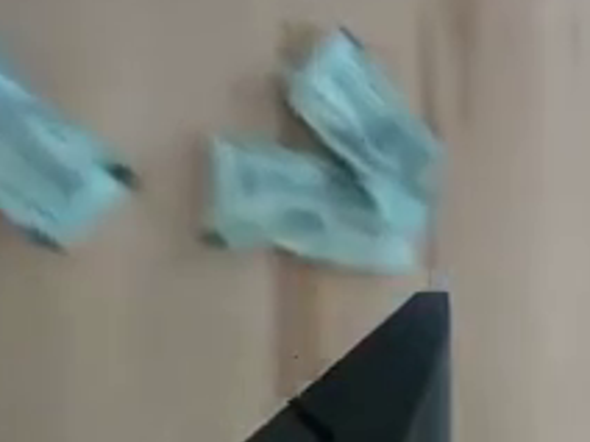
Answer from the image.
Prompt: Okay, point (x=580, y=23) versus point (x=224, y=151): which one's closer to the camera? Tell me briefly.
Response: Point (x=224, y=151) is closer to the camera.

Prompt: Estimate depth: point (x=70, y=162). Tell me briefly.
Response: 214mm from the camera.

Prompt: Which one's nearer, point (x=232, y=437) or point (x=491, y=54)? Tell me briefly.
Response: Point (x=232, y=437), by the look of it.

